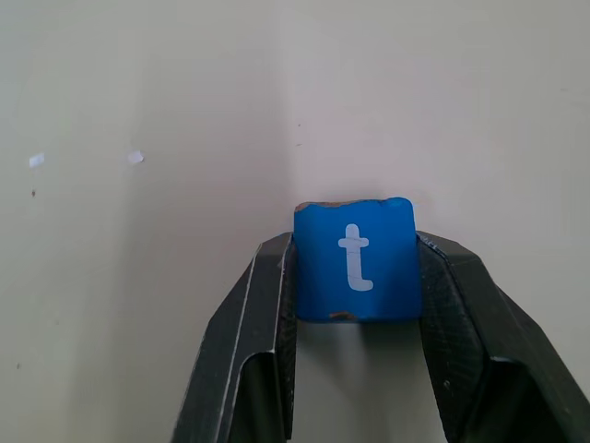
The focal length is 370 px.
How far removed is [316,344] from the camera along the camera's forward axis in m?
0.097

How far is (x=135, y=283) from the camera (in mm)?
109

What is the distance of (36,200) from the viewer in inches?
4.76

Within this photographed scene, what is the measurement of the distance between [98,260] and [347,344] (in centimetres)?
7.9

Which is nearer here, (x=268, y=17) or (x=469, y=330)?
(x=469, y=330)

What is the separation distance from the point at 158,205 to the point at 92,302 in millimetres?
35

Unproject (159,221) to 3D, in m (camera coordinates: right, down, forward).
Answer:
(-0.042, 0.000, 0.117)

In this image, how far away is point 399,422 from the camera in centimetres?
8.8

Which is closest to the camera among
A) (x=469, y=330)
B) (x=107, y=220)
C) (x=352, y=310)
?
(x=469, y=330)

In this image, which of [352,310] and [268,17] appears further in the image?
[268,17]

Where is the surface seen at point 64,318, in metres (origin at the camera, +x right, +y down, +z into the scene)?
(-0.067, 0.029, 0.106)

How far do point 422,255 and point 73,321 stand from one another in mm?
100

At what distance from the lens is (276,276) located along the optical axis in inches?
2.90

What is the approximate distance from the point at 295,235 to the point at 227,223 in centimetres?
2.7

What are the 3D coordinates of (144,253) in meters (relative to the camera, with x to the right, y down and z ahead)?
(-0.046, 0.010, 0.113)

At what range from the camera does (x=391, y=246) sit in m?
0.092

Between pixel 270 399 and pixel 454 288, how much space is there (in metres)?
0.040

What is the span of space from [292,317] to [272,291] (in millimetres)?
14

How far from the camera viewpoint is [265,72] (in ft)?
0.431

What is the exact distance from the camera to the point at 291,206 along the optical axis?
0.115 meters

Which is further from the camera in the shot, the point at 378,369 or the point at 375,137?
the point at 375,137

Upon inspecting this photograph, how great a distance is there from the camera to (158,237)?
0.115 meters

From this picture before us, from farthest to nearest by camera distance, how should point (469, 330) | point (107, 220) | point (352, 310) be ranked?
point (107, 220)
point (352, 310)
point (469, 330)
